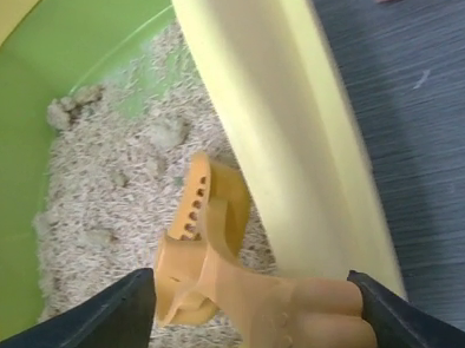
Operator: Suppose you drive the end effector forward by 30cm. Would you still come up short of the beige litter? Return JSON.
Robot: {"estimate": false}
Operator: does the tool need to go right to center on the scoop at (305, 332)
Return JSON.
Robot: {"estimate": true}
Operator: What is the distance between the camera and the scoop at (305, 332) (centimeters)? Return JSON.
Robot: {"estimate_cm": 12.5}
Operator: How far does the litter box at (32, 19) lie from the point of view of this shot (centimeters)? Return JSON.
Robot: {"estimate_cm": 34.6}
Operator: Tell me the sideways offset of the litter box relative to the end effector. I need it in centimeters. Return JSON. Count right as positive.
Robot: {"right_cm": -16.6}
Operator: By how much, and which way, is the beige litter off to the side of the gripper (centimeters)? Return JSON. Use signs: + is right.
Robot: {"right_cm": -10.6}
